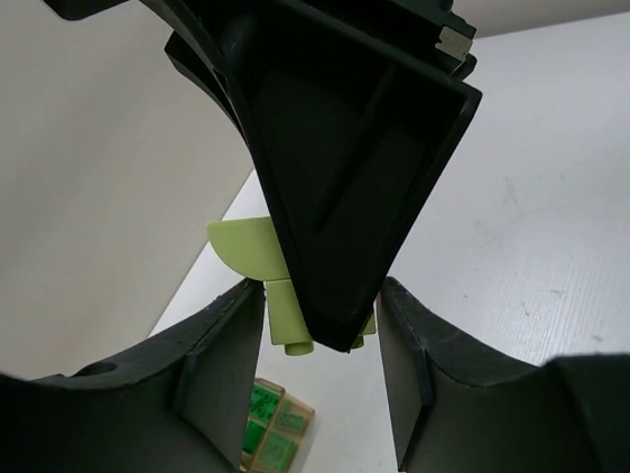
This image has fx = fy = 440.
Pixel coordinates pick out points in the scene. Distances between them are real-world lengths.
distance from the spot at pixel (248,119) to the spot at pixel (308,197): 2.6cm
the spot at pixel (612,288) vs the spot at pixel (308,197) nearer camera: the spot at pixel (308,197)
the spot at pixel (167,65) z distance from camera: 65.4cm
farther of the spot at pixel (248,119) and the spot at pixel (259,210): the spot at pixel (259,210)
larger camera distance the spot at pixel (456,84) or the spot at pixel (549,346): the spot at pixel (549,346)
